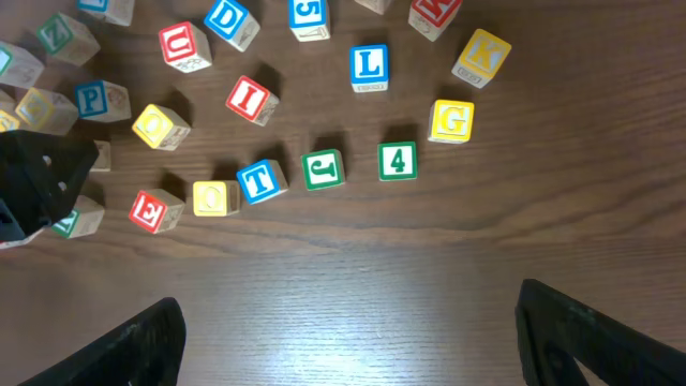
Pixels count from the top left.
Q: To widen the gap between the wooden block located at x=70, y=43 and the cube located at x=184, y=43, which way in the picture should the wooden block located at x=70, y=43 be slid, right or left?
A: left
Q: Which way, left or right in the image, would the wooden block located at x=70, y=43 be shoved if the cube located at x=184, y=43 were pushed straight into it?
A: left
